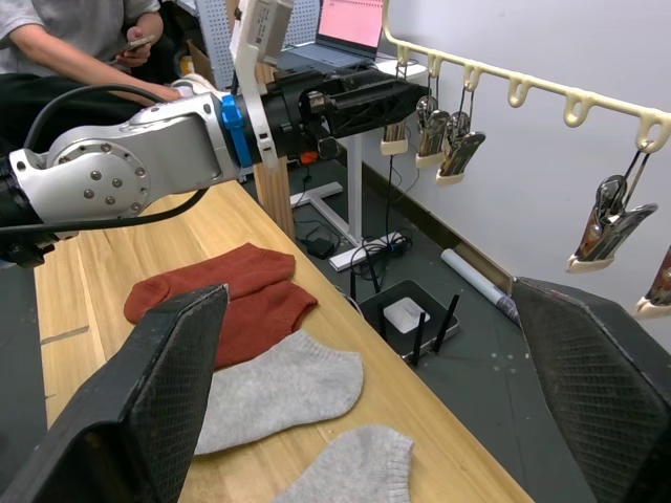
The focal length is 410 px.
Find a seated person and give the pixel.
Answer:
[73,43]

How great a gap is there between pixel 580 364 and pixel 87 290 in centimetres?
52.9

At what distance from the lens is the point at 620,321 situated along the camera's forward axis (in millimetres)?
72

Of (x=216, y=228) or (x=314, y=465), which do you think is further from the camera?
(x=216, y=228)

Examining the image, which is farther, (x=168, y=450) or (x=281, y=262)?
(x=281, y=262)

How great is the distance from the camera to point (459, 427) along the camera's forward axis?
33.2 cm

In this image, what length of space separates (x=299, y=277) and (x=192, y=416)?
1.338 feet

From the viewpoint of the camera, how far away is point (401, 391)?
1.186 feet

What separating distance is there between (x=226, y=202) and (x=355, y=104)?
382 mm

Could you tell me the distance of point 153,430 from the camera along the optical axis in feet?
0.210

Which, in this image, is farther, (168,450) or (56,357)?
(56,357)

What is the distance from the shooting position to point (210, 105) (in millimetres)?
277

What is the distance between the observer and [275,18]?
0.855 feet

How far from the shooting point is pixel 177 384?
0.240 ft

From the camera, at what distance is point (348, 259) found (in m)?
1.418

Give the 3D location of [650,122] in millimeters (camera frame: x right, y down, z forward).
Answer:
(126, -51, 162)

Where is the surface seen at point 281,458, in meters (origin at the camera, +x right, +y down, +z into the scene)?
(-0.043, 0.165, 0.321)

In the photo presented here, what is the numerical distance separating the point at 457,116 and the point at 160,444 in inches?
9.77
